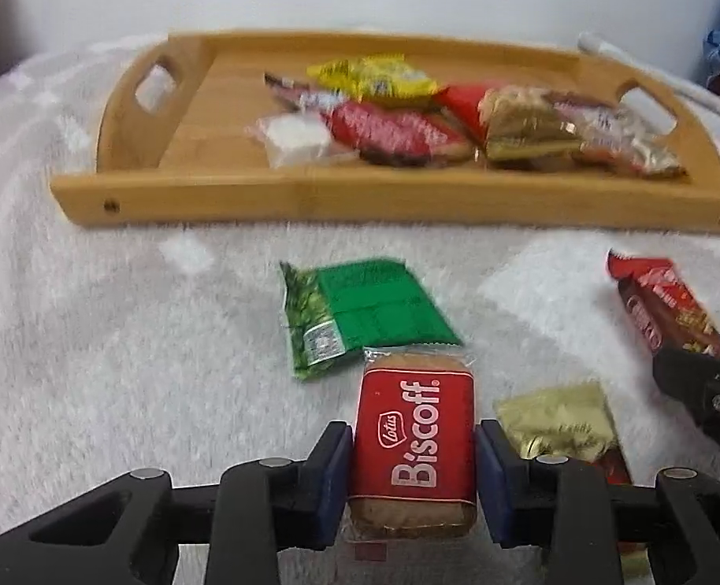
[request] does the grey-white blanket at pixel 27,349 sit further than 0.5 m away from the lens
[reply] no
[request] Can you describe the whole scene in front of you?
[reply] A wooden tray holding several colourful snack packets sits on a soft grey and white fabric surface. More packets lie on the fabric in front of it, including a green one and a red and brown one. My dark gripper fingers are at the bottom of the view, on either side of a wrapped biscuit packet with a red label.
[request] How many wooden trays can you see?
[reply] One
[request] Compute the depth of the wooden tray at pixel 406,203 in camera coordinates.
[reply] 0.267 m
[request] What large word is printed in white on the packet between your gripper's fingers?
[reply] Biscoff
